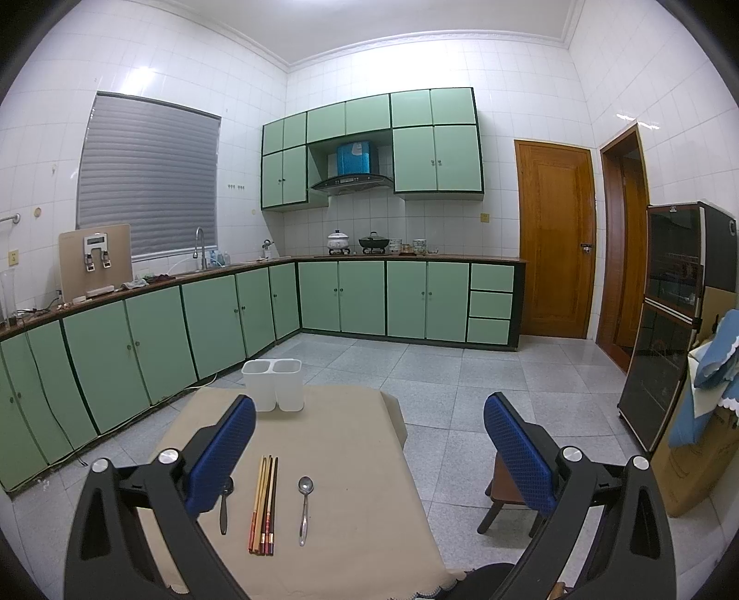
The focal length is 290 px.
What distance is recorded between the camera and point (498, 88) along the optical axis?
6.694ft

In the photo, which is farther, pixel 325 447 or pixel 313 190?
pixel 313 190

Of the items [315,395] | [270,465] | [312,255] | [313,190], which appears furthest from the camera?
[312,255]

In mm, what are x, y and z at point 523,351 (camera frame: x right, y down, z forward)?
(1373, 325, 2252)

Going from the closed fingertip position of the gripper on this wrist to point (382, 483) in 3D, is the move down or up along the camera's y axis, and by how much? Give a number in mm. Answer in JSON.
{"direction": "down", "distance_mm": 275}

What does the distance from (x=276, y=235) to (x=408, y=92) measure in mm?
2194

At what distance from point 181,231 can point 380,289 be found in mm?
1867

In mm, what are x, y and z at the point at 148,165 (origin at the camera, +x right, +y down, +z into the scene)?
(-1754, -1190, 1503)

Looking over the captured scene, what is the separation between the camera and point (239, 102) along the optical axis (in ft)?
7.250

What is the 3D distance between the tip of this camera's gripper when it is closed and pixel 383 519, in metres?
0.385

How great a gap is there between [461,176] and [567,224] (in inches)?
48.68

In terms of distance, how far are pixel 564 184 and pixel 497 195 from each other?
0.757 metres

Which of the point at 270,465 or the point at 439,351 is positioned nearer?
the point at 270,465

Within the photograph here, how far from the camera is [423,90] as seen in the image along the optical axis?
6.477ft

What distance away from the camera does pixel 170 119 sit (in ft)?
5.051

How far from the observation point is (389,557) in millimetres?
298

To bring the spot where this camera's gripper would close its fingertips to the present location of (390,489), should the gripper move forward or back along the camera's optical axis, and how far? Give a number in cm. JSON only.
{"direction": "forward", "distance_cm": 31.1}

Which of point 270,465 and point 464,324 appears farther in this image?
point 464,324

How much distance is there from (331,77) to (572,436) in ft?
13.679

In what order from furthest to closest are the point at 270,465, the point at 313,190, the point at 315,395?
1. the point at 313,190
2. the point at 315,395
3. the point at 270,465

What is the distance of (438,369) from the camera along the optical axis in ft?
6.681

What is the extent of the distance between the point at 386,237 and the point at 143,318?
7.795 feet

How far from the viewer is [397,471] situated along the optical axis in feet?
1.595

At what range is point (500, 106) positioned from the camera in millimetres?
2109

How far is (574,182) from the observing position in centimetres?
206.6

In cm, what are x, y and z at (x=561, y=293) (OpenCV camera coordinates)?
(196.2, -21.2, 241.0)

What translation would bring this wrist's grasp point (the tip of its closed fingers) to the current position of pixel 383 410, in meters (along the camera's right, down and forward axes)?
(0.034, 0.209, 0.573)
